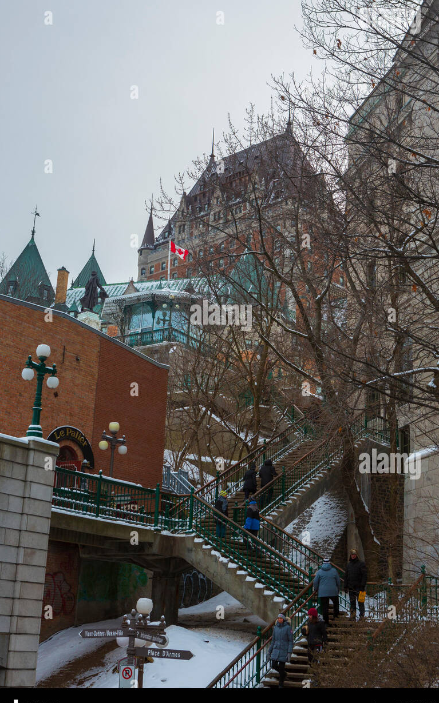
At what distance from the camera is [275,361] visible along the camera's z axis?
106ft

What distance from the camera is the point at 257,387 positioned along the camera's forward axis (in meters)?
30.1

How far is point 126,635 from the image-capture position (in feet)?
37.9

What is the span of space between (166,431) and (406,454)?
21.2m

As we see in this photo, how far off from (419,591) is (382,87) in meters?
11.3

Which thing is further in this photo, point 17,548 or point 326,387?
point 326,387

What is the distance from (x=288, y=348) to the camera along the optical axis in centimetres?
3396

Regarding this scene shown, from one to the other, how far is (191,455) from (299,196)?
25313 mm

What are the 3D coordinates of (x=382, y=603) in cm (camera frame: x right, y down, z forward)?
(360, 559, 1770)

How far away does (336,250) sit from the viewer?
39.3ft

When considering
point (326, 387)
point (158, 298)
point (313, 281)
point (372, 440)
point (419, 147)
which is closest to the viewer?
point (419, 147)

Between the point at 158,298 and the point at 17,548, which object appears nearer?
the point at 17,548

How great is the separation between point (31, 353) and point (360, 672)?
1393 centimetres

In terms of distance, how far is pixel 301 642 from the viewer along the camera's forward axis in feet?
57.1

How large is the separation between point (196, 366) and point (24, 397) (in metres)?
14.2

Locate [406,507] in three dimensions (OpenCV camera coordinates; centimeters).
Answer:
(563, 469, 2403)

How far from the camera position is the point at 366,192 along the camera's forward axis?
444 inches

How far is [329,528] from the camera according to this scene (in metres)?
27.4

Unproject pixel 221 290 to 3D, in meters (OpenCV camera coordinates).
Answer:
(0.07, -2.56, 33.19)

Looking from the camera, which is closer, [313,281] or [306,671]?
[306,671]

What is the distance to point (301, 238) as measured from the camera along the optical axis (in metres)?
23.7

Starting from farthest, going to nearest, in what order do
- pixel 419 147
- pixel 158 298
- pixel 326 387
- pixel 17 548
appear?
pixel 158 298, pixel 326 387, pixel 17 548, pixel 419 147

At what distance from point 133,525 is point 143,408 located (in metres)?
7.42
